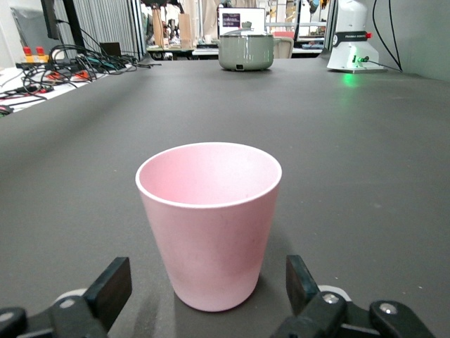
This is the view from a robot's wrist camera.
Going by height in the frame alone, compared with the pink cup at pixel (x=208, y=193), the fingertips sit lower.
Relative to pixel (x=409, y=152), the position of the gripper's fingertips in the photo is lower.
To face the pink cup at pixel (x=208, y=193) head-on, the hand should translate 0.1 inches left and 1.8 inches up.
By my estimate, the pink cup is 7.3 inches from the camera.
